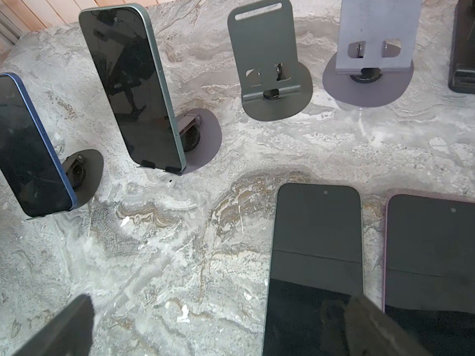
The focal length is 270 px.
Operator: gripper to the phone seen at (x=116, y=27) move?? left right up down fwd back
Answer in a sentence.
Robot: Go 3.4 inches to the left, 2.9 inches up and 6.8 inches forward.
